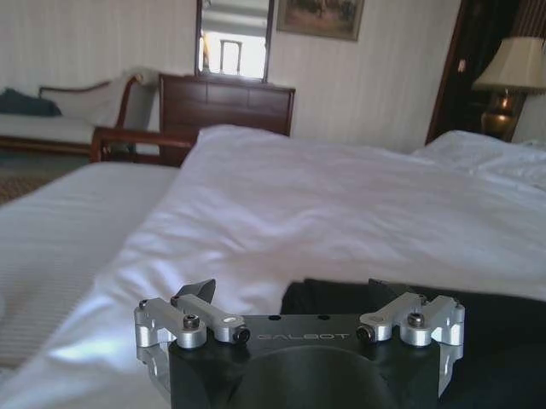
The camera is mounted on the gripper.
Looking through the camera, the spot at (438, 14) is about 3.3 m away.
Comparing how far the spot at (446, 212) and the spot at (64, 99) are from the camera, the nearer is the spot at (446, 212).
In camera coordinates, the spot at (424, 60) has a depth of 3.4 m.
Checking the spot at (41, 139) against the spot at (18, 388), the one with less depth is the spot at (18, 388).
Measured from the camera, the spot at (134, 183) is 1.2 m away.
